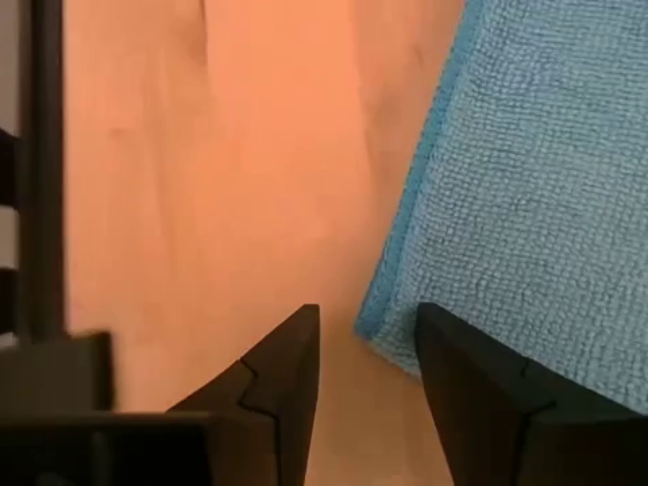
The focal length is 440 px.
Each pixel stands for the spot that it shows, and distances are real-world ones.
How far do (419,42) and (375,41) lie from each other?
0.011m

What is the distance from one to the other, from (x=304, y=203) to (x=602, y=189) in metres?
0.066

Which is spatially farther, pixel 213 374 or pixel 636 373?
pixel 213 374

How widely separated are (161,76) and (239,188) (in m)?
0.042

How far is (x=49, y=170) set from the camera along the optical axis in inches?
5.06

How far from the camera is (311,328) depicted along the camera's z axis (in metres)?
0.089

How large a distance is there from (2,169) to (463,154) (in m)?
0.134

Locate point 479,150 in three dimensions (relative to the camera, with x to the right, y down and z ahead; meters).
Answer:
(0.035, -0.021, 0.098)

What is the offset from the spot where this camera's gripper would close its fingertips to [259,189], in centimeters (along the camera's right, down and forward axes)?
(-2.9, -3.3, 0.2)

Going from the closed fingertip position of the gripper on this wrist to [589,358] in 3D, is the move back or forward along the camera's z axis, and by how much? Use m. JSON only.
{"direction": "back", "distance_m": 0.021}

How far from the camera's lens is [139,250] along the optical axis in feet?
0.386

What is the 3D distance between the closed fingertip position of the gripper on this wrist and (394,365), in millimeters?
14

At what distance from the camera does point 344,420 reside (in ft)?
0.324

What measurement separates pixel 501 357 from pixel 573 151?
50mm

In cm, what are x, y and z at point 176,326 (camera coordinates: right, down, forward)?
(-3.8, 2.1, 11.2)

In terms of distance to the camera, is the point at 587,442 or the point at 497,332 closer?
the point at 587,442

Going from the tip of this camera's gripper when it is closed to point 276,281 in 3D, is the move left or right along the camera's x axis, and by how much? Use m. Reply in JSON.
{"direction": "left", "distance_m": 0.025}

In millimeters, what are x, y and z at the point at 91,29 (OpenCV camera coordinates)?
(-70, -64, 132)

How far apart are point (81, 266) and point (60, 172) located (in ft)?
0.096

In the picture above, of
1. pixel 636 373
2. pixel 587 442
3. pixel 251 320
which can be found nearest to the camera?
pixel 587 442

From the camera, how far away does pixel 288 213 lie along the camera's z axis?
10.8 cm

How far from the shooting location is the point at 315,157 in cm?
10.8

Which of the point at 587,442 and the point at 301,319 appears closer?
the point at 587,442

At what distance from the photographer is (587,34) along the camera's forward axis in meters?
0.096

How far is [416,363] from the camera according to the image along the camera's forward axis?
9.6 centimetres

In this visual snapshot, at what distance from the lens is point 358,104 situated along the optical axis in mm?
107

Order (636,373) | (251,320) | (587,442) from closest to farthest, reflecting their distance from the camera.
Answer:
1. (587,442)
2. (636,373)
3. (251,320)
